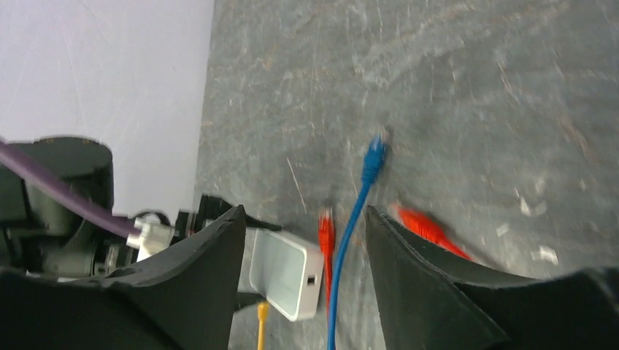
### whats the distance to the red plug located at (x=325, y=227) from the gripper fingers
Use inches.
approx. 5.5in

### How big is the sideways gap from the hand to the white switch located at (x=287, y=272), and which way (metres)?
0.019m left

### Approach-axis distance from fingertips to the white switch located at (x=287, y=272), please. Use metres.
approx. 0.040m

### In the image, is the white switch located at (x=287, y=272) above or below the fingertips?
below

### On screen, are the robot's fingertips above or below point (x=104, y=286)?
above

